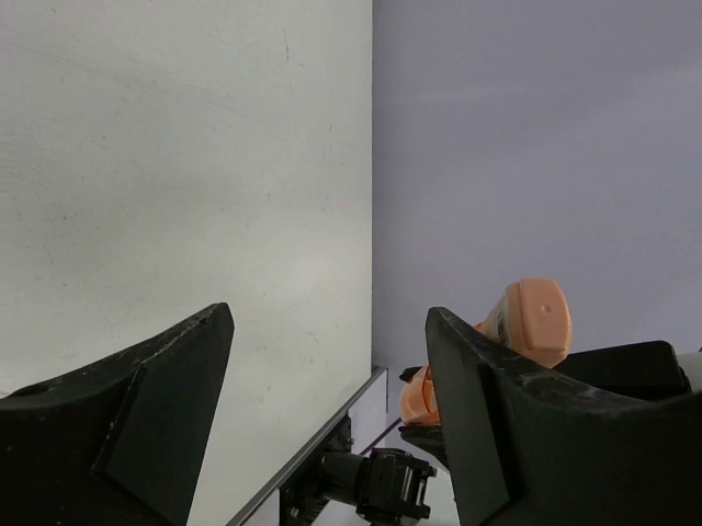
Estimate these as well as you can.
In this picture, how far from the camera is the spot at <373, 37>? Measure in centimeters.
75.3 cm
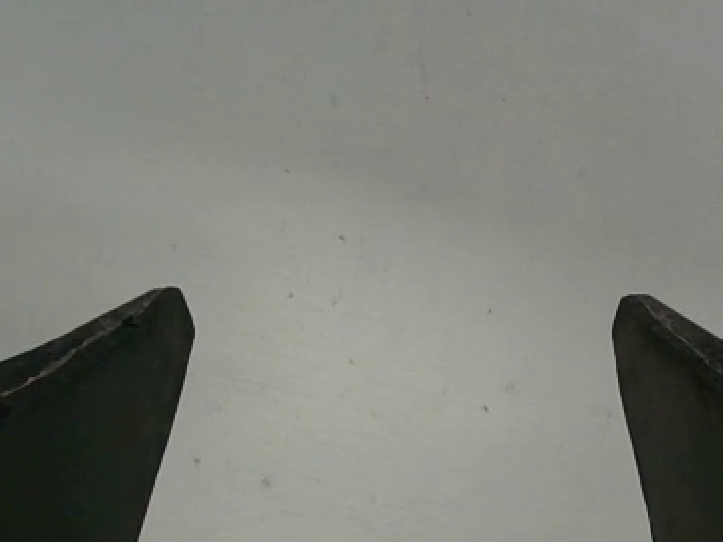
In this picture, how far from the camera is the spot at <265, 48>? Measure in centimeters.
44.4 cm
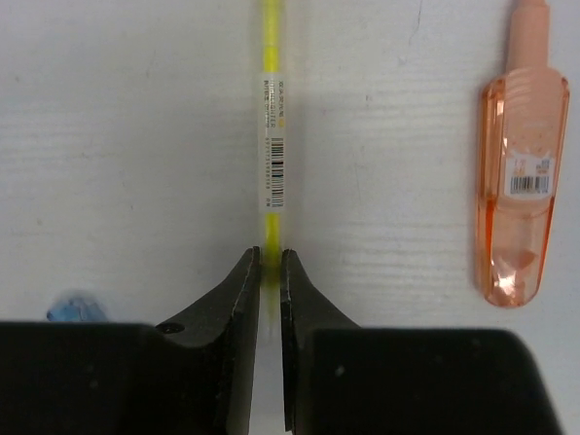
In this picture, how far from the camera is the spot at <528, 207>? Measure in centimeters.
13.4 cm
